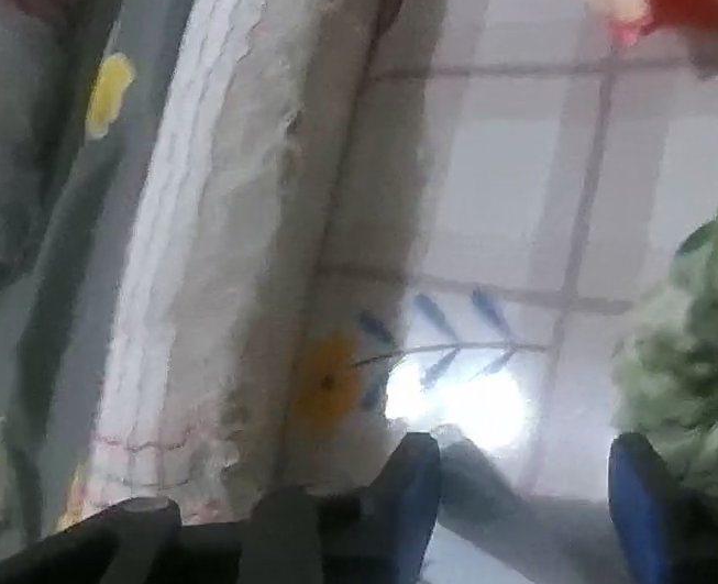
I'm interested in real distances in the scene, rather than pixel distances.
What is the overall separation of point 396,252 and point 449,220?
0.023m

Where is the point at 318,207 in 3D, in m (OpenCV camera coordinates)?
(-0.014, -0.029, 0.284)

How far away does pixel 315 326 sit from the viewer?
29.5 cm

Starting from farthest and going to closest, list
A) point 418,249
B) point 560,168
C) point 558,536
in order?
point 418,249 → point 560,168 → point 558,536

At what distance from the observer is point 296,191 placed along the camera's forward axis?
0.270 metres

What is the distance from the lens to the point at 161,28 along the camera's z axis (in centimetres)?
39.0

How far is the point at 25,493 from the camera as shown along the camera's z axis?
378 millimetres

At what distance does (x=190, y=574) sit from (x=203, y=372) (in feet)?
0.534

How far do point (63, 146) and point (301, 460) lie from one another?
0.295 meters

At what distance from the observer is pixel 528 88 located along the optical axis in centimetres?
25.4

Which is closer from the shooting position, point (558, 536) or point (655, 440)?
point (655, 440)

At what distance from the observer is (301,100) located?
269mm

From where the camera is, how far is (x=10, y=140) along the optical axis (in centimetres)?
47.5

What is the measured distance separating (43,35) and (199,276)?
1.089ft

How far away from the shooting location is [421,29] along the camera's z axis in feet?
0.964

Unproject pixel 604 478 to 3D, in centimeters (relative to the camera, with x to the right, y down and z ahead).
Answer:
(6.3, 5.0, 20.7)

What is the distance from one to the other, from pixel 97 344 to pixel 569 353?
22.1 centimetres

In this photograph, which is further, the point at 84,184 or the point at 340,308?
the point at 84,184

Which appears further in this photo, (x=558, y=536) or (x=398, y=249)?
(x=398, y=249)

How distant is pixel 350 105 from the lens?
298 mm

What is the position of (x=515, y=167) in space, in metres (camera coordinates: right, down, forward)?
(0.048, -0.039, 0.251)

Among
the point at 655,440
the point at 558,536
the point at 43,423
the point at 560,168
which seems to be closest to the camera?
the point at 655,440

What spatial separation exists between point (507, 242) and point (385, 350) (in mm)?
55
